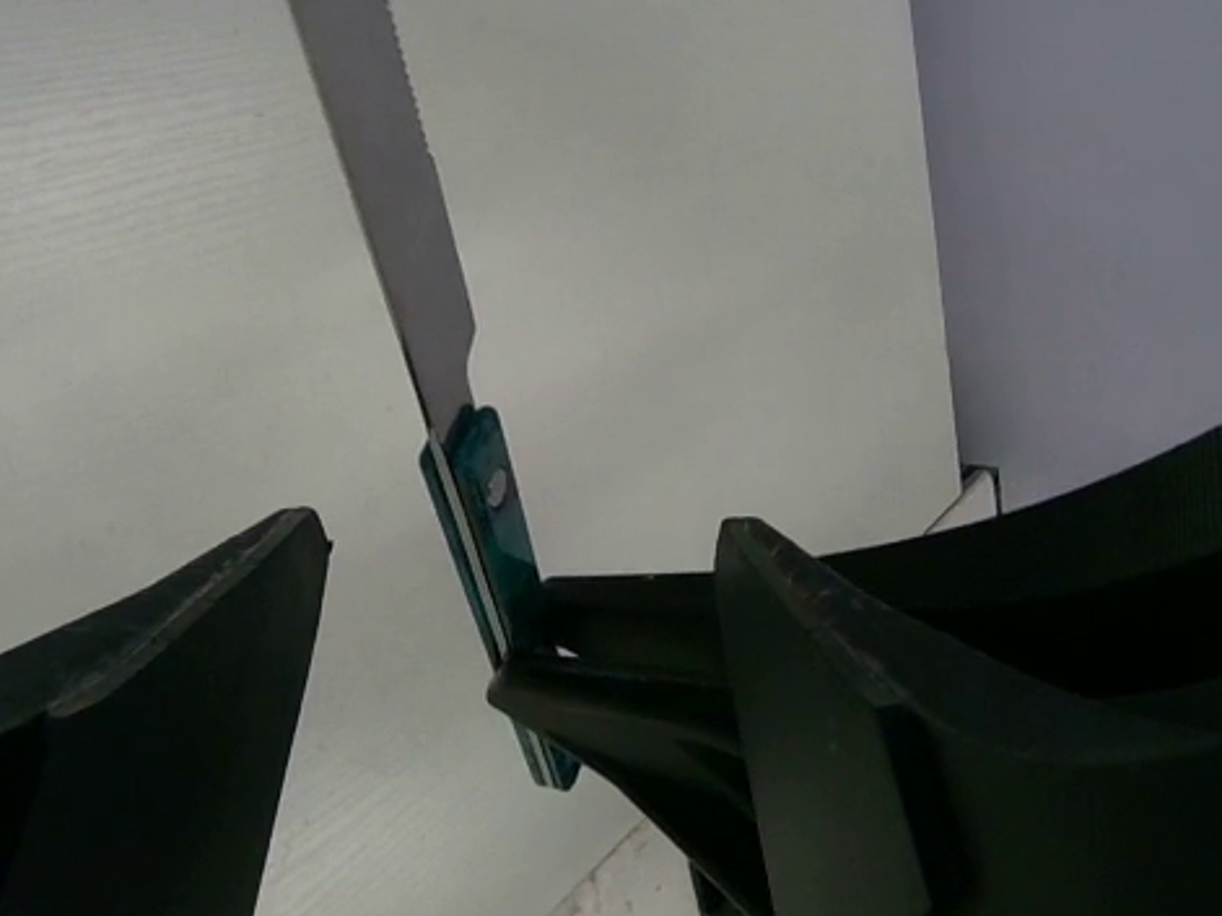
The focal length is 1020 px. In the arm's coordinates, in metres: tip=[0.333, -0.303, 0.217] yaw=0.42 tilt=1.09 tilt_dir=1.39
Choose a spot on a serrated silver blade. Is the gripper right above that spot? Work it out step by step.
Serrated silver blade: at (369, 102)
Going straight down, the gripper lands at: (500, 529)
Error right in the picture: about -0.042 m
Error up in the picture: about 0.051 m
Picture right, in the arm's axes = (cos(yaw), sin(yaw)) = (cos(0.42), sin(0.42)) = (0.913, 0.408)
Picture up, in the arm's axes = (-sin(yaw), cos(yaw)) = (-0.408, 0.913)
Move = error right * picture right + error up * picture up = -0.042 * (0.913, 0.408) + 0.051 * (-0.408, 0.913) = (-0.059, 0.029) m
New position = tip + move = (0.333, -0.303) + (-0.059, 0.029) = (0.274, -0.274) m
Length of the move = sqrt((-0.059)^2 + 0.029^2) = 0.066 m
Lined up (within 0.02 m)? 0.066 >= 0.02, so no
